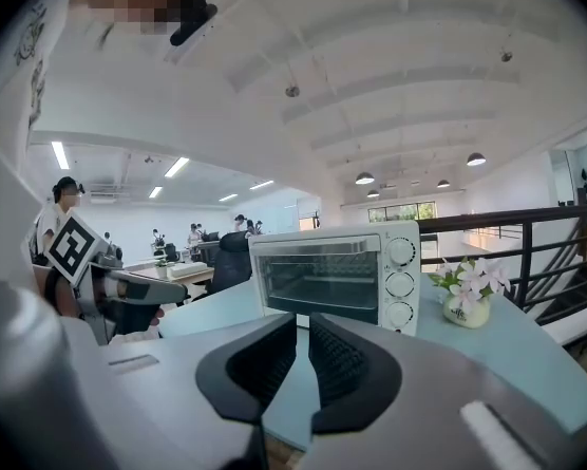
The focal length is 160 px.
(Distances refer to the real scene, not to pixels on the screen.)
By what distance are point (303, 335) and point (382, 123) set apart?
179.30 inches

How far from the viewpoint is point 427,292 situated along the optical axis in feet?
1.488

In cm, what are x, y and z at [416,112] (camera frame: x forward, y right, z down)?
(247.5, 275.0, -282.7)

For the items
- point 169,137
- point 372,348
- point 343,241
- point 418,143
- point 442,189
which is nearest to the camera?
point 372,348

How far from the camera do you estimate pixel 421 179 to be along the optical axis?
14.938 feet

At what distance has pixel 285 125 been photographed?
333.6 cm

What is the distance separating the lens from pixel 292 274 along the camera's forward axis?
16.59 inches

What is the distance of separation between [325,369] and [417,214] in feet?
22.262

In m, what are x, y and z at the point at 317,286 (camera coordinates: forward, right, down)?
(0.384, 0.059, 0.130)

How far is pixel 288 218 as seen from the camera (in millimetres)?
5600

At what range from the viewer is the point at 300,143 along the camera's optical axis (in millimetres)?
3889

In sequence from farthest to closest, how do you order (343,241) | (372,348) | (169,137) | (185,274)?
(169,137), (185,274), (343,241), (372,348)

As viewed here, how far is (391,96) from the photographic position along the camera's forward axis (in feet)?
7.477

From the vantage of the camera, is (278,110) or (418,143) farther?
(418,143)

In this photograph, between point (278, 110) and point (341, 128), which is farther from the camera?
point (341, 128)

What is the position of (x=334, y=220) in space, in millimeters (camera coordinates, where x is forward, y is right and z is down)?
(5761, 1506, -553)

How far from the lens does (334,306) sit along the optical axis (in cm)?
35.5

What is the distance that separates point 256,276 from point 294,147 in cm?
405.3

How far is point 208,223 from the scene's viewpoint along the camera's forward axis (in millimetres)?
5563

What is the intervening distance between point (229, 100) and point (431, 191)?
6602 millimetres

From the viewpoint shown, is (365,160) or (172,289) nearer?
(172,289)

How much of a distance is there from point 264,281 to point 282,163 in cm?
363.8

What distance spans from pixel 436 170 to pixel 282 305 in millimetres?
6812
